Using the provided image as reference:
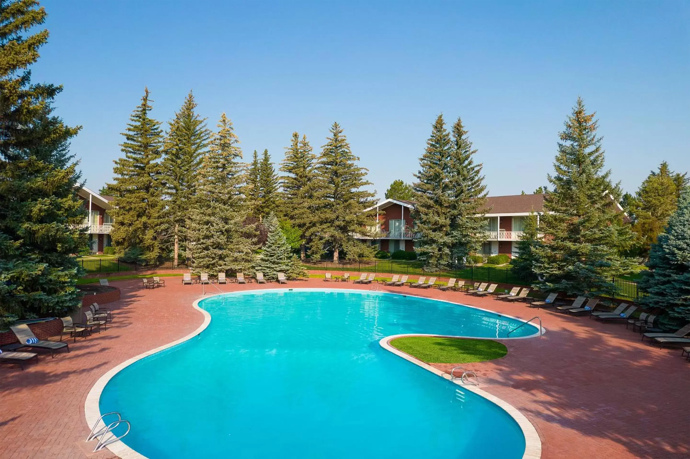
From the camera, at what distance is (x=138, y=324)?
1606 centimetres

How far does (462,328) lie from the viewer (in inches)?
713

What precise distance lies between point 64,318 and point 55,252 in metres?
2.81

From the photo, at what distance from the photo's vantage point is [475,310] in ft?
71.0

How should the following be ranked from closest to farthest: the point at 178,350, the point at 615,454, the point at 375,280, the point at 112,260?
the point at 615,454, the point at 178,350, the point at 375,280, the point at 112,260

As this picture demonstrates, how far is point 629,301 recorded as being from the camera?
64.6ft

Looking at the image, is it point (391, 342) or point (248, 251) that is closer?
point (391, 342)

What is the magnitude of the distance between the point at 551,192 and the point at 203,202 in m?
24.9

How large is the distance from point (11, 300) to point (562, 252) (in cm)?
2475

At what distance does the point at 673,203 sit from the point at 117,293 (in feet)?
177

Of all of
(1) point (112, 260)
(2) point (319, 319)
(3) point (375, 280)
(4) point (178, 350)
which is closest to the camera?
(4) point (178, 350)

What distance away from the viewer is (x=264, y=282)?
3005 cm

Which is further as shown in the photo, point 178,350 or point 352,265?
point 352,265

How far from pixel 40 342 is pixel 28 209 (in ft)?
15.6

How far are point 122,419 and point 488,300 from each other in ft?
66.7

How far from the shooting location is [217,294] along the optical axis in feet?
81.3

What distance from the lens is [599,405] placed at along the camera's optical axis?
9156 millimetres

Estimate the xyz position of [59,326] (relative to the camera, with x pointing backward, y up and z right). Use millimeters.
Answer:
(-13906, -3363, -9897)

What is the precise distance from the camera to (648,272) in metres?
16.9

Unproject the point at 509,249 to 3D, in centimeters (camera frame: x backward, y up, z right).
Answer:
(-4353, -219, 1785)

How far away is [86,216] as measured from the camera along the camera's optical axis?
1692 centimetres

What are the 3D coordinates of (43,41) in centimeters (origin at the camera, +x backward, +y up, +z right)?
(-1358, 638, -1017)

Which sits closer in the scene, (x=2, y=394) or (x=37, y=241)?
(x=2, y=394)
